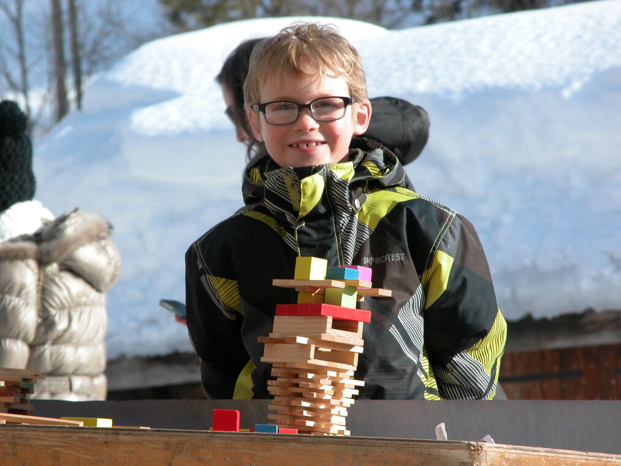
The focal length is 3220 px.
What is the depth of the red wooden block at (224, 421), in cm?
364.1
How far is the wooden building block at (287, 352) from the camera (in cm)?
364.4
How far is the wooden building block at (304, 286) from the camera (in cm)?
365.6
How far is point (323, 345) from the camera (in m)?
3.646
